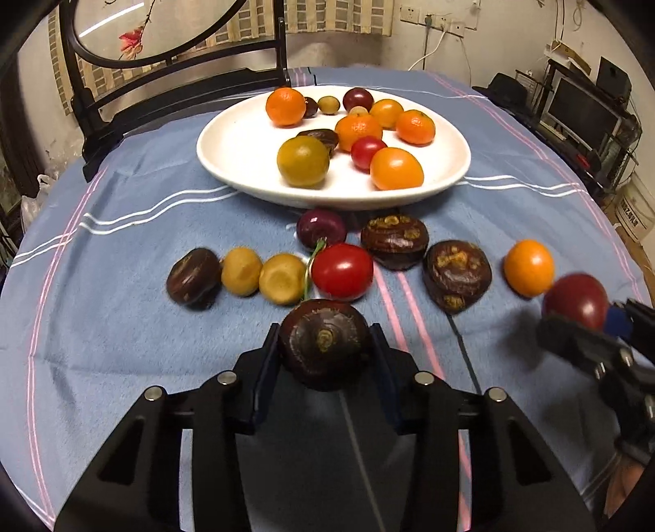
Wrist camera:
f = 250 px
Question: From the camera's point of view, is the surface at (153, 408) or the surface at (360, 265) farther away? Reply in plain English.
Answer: The farther one is the surface at (360, 265).

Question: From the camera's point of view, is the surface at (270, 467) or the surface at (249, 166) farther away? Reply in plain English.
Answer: The farther one is the surface at (249, 166).

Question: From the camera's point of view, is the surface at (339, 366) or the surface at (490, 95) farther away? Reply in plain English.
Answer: The farther one is the surface at (490, 95).

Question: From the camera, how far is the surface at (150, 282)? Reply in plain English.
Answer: The camera is 14.3 cm from the surface at (150, 282).

